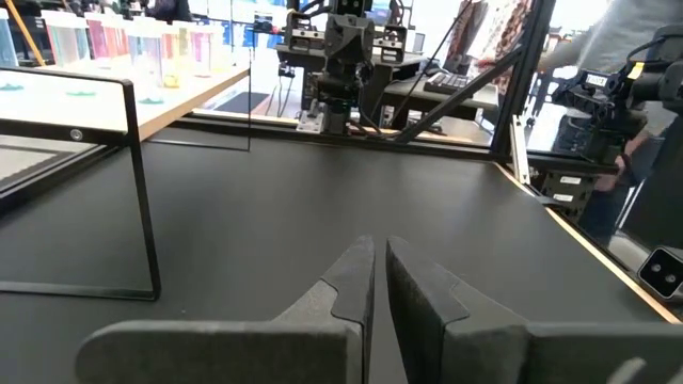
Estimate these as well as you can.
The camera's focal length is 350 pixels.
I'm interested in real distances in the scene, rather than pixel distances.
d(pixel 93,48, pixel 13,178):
7.5 inches
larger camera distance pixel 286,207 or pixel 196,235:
Pixel 286,207
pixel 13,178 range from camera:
16.8 inches
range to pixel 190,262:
13.6 inches
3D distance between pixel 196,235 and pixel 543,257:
16.6 inches
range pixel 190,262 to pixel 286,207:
6.1 inches
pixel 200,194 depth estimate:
18.6 inches
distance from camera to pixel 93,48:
16.8 inches
